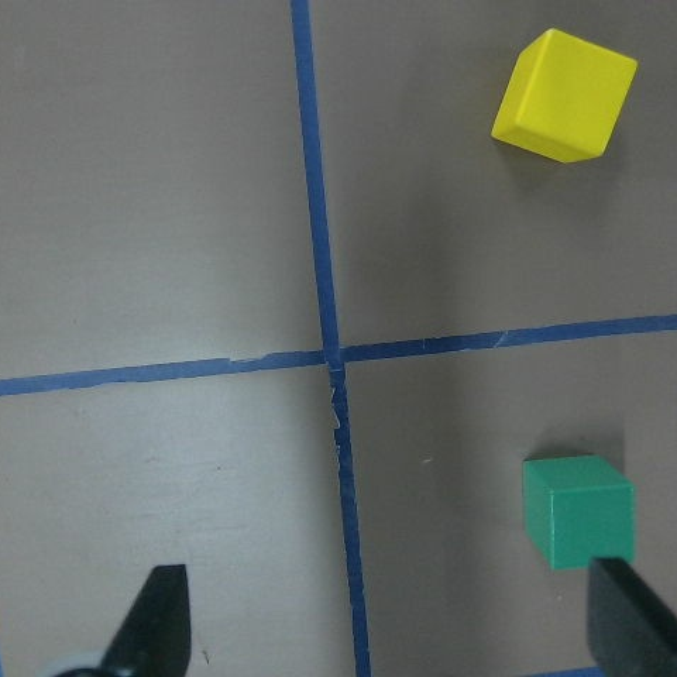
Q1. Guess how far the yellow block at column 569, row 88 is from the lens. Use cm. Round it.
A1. Around 33 cm.

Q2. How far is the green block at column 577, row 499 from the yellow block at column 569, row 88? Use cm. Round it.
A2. Around 22 cm.

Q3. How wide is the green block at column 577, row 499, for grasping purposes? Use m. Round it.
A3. Around 0.06 m.

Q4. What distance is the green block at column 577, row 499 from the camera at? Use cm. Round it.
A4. Around 37 cm.

